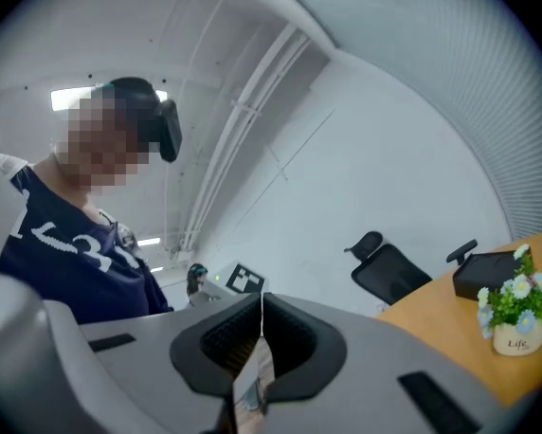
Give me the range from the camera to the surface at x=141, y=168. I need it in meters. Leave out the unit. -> 2.14
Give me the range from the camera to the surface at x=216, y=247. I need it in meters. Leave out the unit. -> 3.44
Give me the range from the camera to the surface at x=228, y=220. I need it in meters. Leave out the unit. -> 2.89
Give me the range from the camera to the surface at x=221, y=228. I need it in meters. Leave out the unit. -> 3.18
